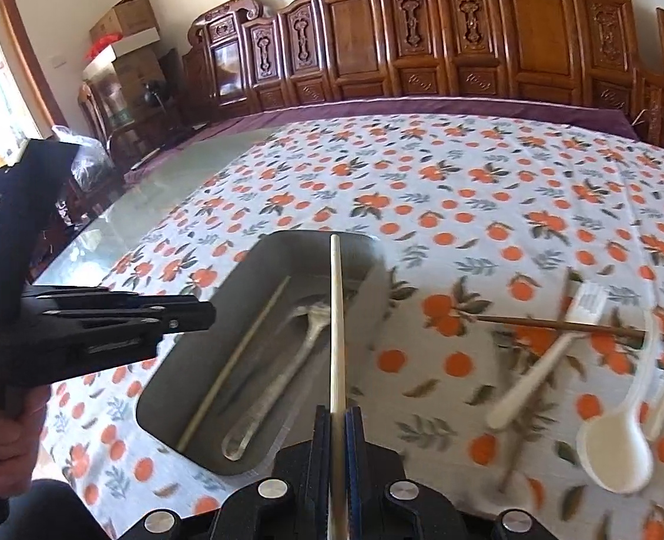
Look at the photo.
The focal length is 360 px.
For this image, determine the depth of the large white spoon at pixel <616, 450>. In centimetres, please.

Around 14.6 centimetres.

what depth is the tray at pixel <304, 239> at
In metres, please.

Around 0.324 metres.

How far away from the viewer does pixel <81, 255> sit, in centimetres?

Around 63.0 centimetres.

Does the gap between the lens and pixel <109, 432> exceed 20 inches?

No.

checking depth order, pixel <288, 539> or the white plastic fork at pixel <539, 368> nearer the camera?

Pixel <288, 539>.

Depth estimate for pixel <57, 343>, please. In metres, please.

Around 0.113 metres.

